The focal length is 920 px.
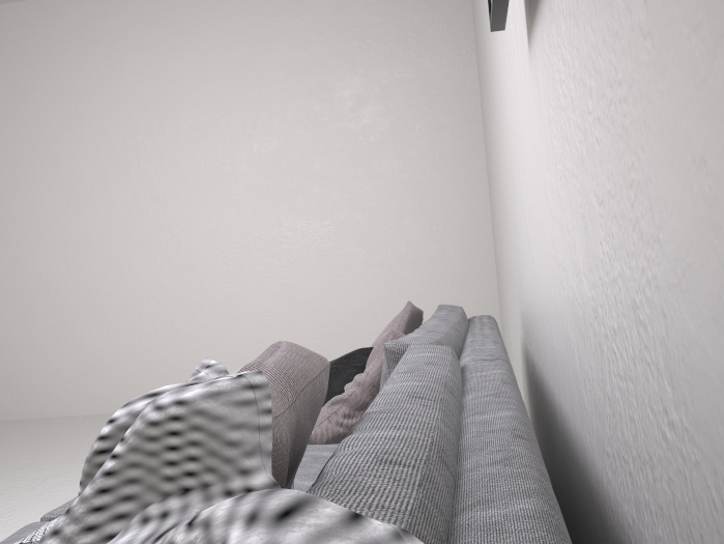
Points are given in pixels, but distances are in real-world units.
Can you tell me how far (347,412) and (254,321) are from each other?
14.3 feet

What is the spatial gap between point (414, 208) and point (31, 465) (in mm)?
3127

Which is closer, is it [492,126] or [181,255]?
[492,126]

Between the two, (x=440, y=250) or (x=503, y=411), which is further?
(x=440, y=250)

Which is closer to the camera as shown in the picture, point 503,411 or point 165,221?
point 503,411

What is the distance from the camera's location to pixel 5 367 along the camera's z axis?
277 inches

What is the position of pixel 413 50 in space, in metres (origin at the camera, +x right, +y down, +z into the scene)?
(0.37, -1.60, 6.63)

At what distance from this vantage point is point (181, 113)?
6.85 m

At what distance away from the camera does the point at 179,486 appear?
2.25 ft

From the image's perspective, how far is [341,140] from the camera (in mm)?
6703

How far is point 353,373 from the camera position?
2.79 m

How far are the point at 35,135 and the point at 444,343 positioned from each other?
574 cm

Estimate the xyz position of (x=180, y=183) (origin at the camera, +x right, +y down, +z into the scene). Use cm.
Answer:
(-136, -66, 686)

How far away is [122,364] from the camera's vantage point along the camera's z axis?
22.8ft

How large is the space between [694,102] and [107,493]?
49 centimetres

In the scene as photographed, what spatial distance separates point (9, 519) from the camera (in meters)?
3.85

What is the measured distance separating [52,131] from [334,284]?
2480 mm

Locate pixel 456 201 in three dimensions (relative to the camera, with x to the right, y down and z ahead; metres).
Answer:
(0.68, -0.51, 6.61)

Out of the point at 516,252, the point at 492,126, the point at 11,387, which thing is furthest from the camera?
the point at 11,387

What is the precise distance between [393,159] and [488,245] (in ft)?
3.04

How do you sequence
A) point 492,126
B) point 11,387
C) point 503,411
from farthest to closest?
point 11,387 > point 492,126 > point 503,411

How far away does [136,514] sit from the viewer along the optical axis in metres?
0.68

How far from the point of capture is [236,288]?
6.82 m
